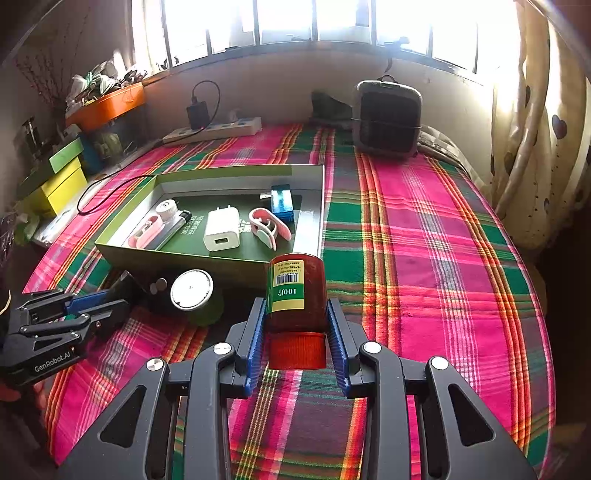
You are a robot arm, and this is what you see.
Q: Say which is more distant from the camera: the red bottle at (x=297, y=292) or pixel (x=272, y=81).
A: pixel (x=272, y=81)
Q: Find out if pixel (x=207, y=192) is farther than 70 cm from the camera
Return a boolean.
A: false
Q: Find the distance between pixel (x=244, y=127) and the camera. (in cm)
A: 44.2 cm
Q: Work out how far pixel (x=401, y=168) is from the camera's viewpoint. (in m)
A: 0.325 m
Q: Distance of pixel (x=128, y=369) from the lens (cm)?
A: 12.8 cm
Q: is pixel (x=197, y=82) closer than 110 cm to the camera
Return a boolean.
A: true
